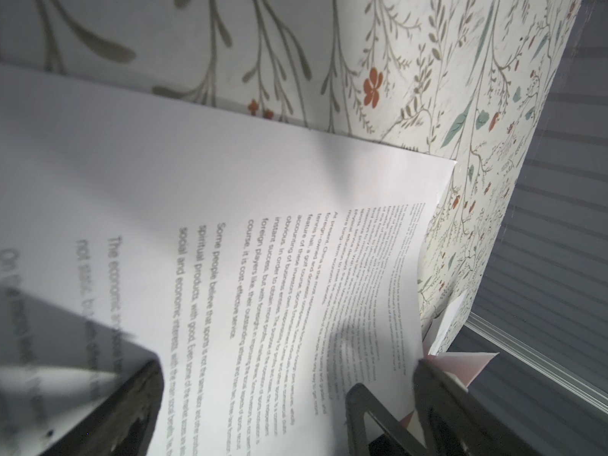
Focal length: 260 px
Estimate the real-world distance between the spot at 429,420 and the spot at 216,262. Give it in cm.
Straight line: 8.8 cm.

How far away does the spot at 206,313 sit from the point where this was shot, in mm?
Depth: 98 mm.

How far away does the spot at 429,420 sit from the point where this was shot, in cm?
8.8 cm or so.

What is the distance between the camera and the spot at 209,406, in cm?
Estimated at 12.1 cm.

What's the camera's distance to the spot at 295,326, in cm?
It's about 14.6 cm away.

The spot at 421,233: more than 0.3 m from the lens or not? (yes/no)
No

